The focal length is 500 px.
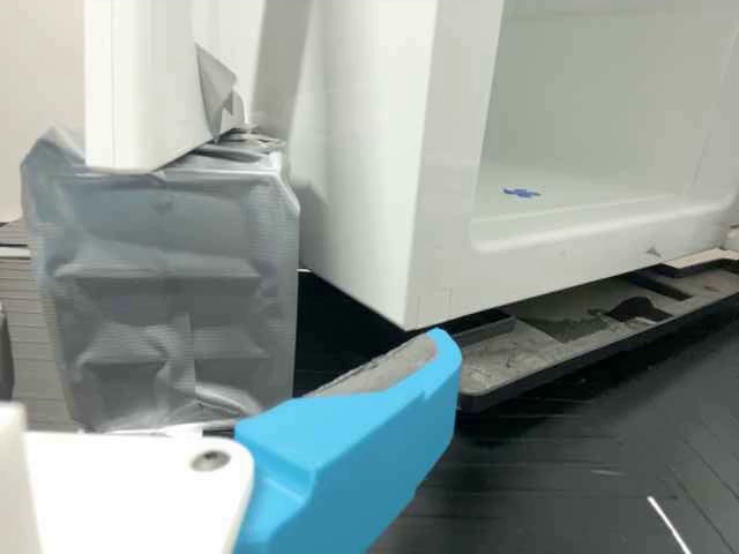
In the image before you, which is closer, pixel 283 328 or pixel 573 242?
pixel 283 328

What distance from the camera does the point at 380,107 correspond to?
201 mm

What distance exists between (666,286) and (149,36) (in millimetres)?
311

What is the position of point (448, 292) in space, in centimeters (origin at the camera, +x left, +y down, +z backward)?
(-3.2, 0.7, -21.9)

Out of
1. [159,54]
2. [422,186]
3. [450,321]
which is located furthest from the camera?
[450,321]

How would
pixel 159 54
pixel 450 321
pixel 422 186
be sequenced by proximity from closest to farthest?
1. pixel 159 54
2. pixel 422 186
3. pixel 450 321

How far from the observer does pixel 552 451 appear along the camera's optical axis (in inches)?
8.42

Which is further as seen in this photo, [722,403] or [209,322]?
[722,403]

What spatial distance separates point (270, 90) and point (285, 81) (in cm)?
2.1

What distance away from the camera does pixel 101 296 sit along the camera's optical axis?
0.622ft

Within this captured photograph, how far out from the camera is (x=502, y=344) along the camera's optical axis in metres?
0.247

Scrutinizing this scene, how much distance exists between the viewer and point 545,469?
0.673 feet

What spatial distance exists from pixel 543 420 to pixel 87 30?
0.751 feet

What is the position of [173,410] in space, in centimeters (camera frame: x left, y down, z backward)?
(8.4, 5.6, -21.2)

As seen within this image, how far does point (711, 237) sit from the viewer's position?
0.334 m

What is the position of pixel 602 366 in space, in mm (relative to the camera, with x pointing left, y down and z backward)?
(-122, 48, -272)

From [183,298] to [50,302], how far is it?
0.153 ft

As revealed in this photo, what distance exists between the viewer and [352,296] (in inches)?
9.44

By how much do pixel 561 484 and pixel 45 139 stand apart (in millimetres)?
222

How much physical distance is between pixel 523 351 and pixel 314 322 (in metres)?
0.113

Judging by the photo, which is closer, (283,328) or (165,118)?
(165,118)

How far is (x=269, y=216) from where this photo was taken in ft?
0.604

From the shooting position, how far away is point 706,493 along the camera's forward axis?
0.654 feet
